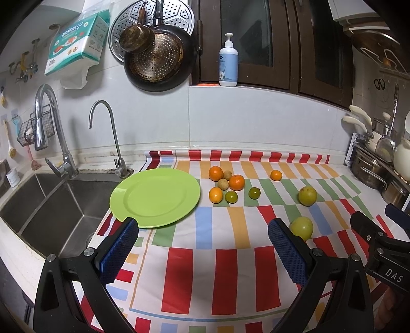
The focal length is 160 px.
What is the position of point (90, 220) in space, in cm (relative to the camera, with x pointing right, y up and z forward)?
(-49.1, -20.6, 54.2)

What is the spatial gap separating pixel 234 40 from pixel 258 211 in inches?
22.25

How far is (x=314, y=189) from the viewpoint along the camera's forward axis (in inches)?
12.34

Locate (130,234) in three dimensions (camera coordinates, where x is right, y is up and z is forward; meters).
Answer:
(-0.048, -0.040, 0.091)

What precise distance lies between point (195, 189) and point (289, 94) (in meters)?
0.450

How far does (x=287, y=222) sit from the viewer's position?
0.291 m

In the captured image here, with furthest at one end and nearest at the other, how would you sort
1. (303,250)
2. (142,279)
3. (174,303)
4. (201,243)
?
(201,243) → (142,279) → (174,303) → (303,250)

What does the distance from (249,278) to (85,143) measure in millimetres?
723

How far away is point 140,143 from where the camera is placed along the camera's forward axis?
53.3 centimetres

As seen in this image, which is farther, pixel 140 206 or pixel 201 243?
pixel 140 206

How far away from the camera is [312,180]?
1.407 feet

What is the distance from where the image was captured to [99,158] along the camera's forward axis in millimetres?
543

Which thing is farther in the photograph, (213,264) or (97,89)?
(97,89)

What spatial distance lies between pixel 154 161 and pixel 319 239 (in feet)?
1.788

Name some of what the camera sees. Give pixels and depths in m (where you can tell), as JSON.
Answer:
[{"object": "steel sink", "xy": [51, 205]}, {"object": "lime-green plate", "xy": [154, 197], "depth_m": 0.367}]

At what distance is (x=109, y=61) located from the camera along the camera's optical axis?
14.43 inches

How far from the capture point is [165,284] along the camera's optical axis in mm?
191

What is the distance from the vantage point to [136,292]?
0.560 ft
